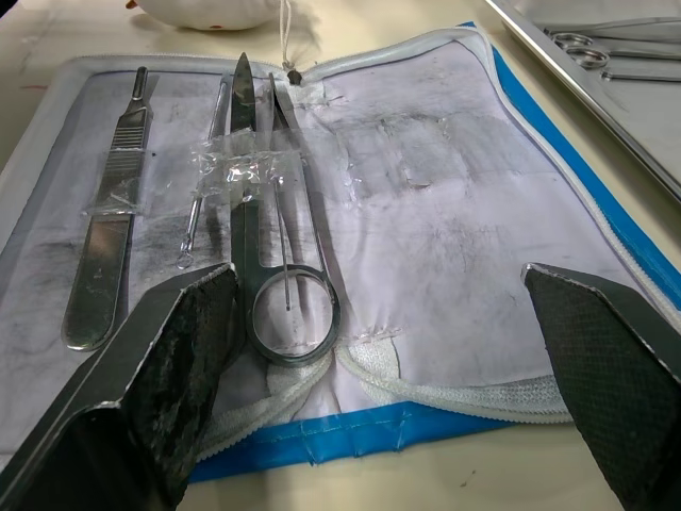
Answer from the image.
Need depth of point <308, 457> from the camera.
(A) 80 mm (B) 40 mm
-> A
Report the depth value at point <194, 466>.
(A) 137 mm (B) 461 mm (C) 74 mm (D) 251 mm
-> C
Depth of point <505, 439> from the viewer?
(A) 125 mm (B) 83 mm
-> B
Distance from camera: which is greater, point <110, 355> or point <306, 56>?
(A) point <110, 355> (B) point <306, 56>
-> B
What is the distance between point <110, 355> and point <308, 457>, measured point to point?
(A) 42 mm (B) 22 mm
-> A
